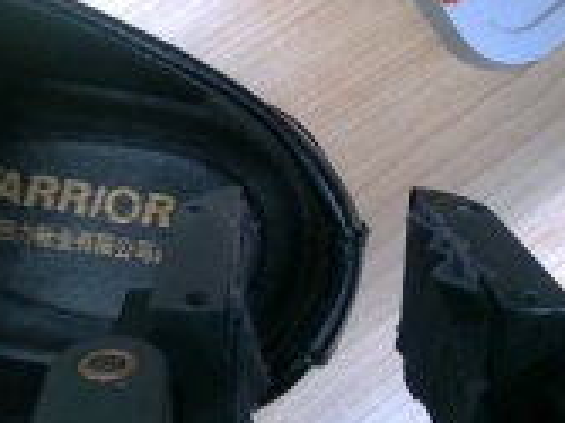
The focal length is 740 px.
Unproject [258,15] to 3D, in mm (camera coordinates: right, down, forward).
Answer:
(-7, -58, 219)

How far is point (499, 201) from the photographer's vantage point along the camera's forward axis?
23.7 centimetres

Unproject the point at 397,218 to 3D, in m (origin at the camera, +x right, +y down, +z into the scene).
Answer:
(0.035, 0.002, 0.230)

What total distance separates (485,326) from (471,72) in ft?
0.533

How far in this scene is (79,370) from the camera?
0.237 feet

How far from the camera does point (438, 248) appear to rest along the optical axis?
10.0cm

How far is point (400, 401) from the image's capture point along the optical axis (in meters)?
0.233

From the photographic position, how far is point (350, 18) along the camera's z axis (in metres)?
0.225

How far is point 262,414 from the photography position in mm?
224

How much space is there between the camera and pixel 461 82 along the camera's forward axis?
23.3 centimetres

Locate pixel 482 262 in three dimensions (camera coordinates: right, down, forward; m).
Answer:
(0.024, 0.006, 0.091)

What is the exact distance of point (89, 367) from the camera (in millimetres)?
74

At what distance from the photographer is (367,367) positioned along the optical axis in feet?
0.755

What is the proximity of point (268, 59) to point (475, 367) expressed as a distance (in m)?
0.152

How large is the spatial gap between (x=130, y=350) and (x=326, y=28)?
6.53 inches
